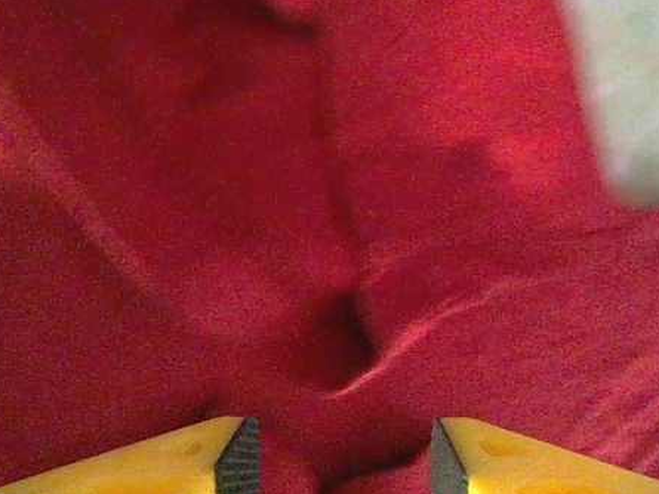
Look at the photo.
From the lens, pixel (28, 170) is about 9.6 cm away.
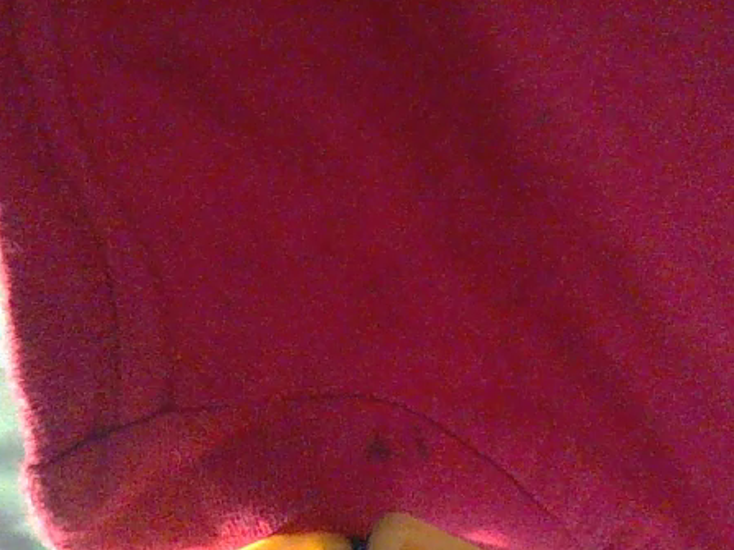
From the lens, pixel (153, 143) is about 11.5 cm away.
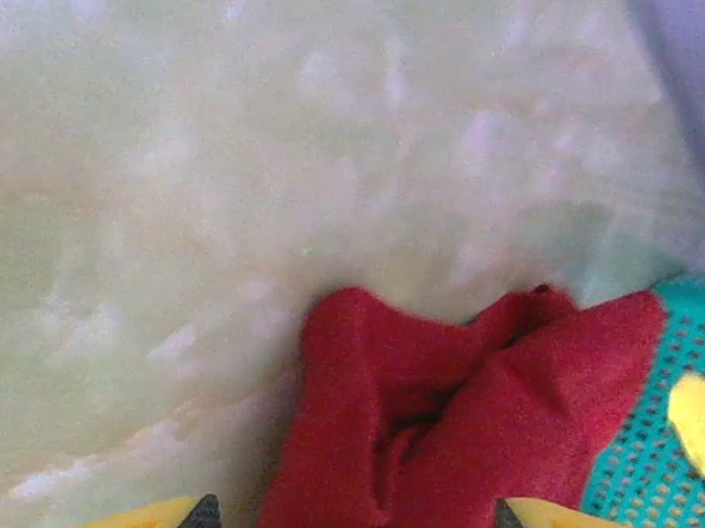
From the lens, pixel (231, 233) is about 12.9 cm away.
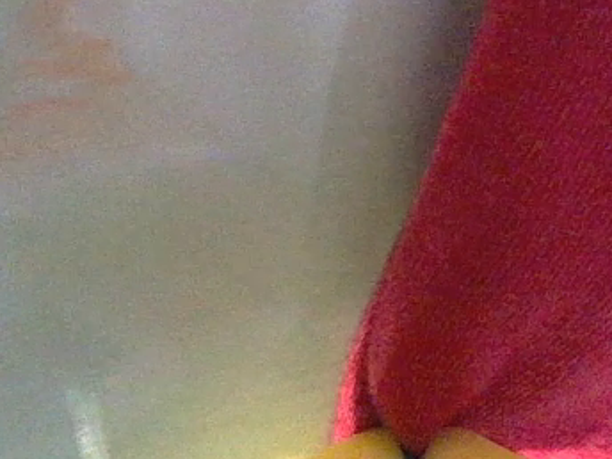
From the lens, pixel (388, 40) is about 6.6 cm away.
